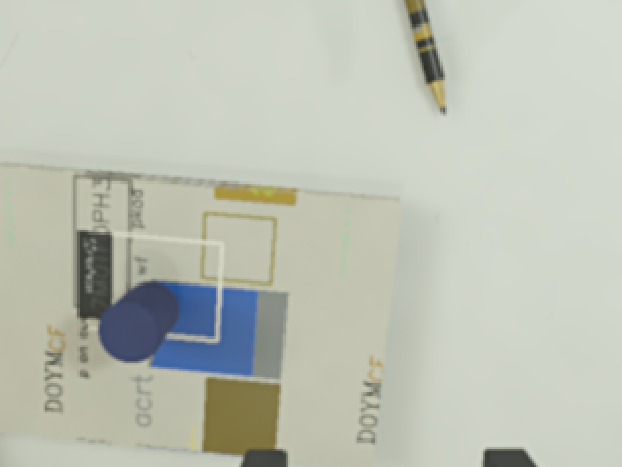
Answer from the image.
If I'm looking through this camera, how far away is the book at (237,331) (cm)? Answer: The book at (237,331) has a depth from the camera of 35.1 centimetres.
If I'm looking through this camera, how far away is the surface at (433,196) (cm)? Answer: The surface at (433,196) has a depth from the camera of 35.2 centimetres.
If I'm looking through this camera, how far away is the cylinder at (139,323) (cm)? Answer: The cylinder at (139,323) has a depth from the camera of 31.1 centimetres.
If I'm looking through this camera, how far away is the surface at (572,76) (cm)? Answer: The surface at (572,76) has a depth from the camera of 34.0 centimetres.
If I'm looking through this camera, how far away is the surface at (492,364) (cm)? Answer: The surface at (492,364) has a depth from the camera of 36.6 centimetres.
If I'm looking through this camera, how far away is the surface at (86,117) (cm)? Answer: The surface at (86,117) has a depth from the camera of 35.2 centimetres.
